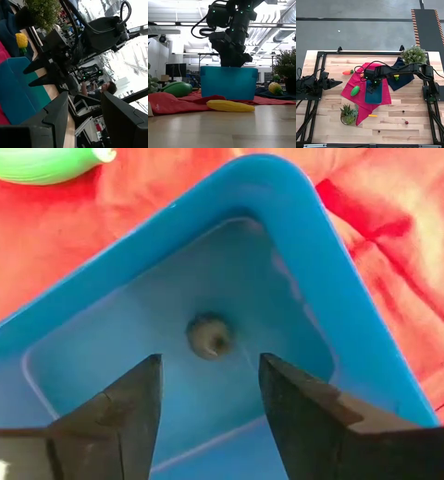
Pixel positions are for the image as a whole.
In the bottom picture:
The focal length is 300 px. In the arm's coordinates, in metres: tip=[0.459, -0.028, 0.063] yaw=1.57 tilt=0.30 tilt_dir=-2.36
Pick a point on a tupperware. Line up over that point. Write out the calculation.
Tupperware: at (351, 347)
Where the gripper would land: (228, 333)
Gap right in the image ≈ 0.057 m
Gap up in the image ≈ 0.000 m
Image right, in the arm's axes = (cos(yaw), sin(yaw)) = (cos(1.57), sin(1.57)) = (0.001, 1.000)
Image up, in the arm's axes = (-sin(yaw), cos(yaw)) = (-1.000, 0.001)
Move = gap right × image right + gap up × image up = 0.057 × (0.001, 1.000) + 0.000 × (-1.000, 0.001) = (0.000, 0.057) m
Target = tip + move = (0.459, -0.028) + (0.000, 0.057) = (0.459, 0.029) m
Length of the move = √(0.000² + 0.057²) = 0.057 m
Already lined up (within 0.02 m)? 0.057 ≥ 0.02, so no
